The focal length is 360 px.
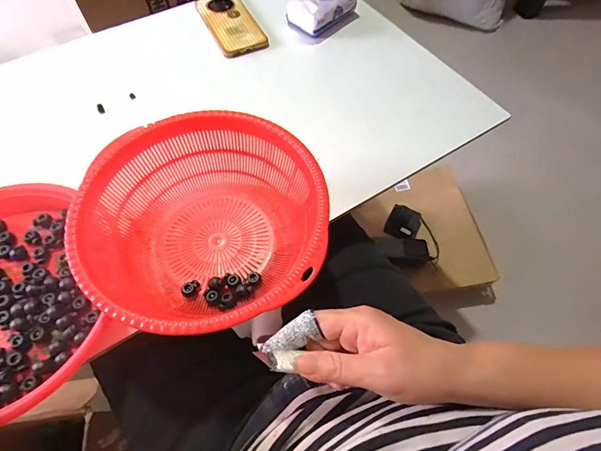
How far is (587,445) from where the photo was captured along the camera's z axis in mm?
158

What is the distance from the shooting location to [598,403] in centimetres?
25.2

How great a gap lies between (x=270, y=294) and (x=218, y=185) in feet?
0.648

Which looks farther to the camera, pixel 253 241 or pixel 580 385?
pixel 253 241

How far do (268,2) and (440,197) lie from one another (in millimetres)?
606

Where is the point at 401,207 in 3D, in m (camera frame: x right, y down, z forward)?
(0.260, -0.045, 0.926)

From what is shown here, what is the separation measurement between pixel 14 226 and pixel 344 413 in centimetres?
42.7

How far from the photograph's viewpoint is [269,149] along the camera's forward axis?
413mm

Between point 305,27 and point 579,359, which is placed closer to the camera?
point 579,359

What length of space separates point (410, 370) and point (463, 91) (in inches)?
18.92

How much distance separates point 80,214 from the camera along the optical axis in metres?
0.335

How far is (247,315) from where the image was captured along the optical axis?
0.944ft

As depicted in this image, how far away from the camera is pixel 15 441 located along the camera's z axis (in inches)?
23.66

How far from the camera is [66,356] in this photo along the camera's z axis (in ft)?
1.127

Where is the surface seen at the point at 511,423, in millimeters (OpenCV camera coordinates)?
(107, 100, 183)

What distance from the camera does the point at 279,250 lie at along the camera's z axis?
0.400m

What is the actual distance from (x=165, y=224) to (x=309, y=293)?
0.610 feet

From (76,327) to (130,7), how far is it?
1.009m

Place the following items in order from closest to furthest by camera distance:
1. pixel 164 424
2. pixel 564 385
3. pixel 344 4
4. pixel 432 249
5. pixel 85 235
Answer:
pixel 564 385 < pixel 85 235 < pixel 164 424 < pixel 344 4 < pixel 432 249

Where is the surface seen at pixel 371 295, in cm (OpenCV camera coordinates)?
(8.8, 8.7, 44.8)

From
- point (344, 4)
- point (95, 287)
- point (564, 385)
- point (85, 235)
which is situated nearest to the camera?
point (564, 385)

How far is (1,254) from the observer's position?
15.40 inches

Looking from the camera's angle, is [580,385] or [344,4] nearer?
[580,385]
